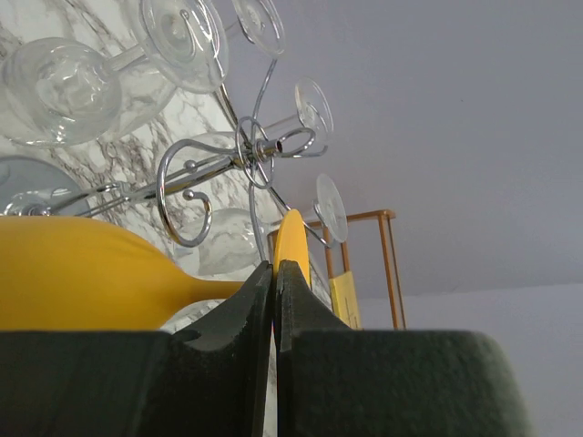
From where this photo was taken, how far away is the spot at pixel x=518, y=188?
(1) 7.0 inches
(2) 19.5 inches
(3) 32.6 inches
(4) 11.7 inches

3

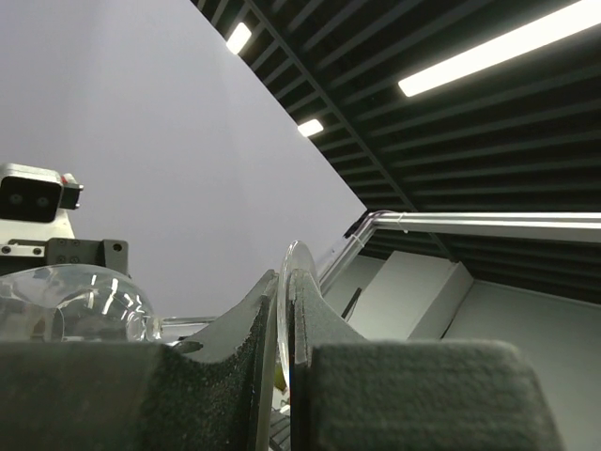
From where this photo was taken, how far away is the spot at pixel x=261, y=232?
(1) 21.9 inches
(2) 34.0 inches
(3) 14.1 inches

2

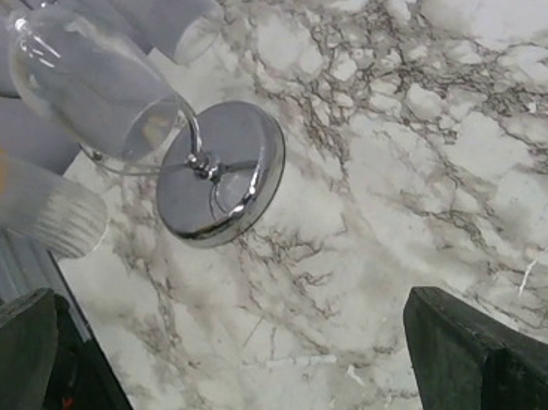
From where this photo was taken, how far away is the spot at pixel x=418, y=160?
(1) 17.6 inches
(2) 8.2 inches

1

